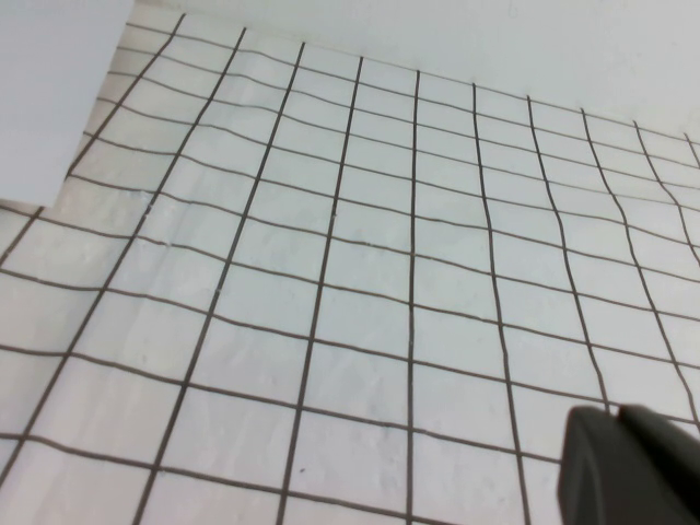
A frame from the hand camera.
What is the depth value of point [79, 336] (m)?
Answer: around 0.288 meters
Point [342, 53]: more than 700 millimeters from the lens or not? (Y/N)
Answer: N
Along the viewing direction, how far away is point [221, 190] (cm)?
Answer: around 38.7 centimeters
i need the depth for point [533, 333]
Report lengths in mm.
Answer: around 363 millimeters
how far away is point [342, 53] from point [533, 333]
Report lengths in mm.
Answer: around 314 millimeters
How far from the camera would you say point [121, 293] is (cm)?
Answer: around 31.1 centimeters
